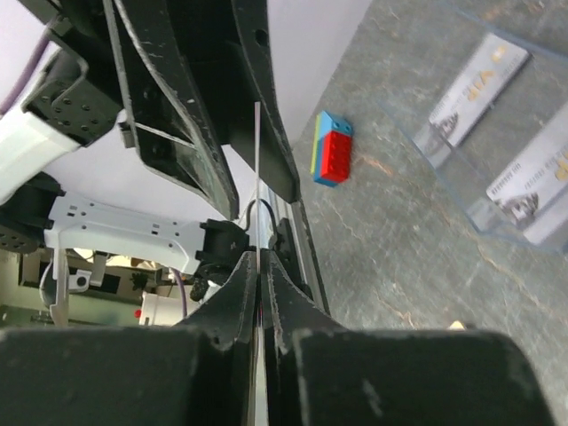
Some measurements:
**Guess how far pixel (185, 106) is from the lens.
1: 0.25 m
2: 0.16 m
3: 0.38 m
4: 0.58 m**
2

**What's the depth to pixel (95, 44)?
1: 0.12 m
2: 0.18 m
3: 0.08 m
4: 0.27 m**
4

**Give me the range from the camera to pixel (365, 92).
1: 0.80 m
2: 0.23 m
3: 0.35 m
4: 0.53 m**
4

**Seen from the camera, which is farther off, pixel (551, 175) or pixel (396, 35)?
1: pixel (551, 175)
2: pixel (396, 35)**
2

**Camera-to-pixel (46, 97) range?
1: 0.45 m
2: 0.17 m
3: 0.28 m**
3

**From where this photo was taken, how far away is pixel (496, 323)?
1: 0.27 m
2: 0.52 m**
1

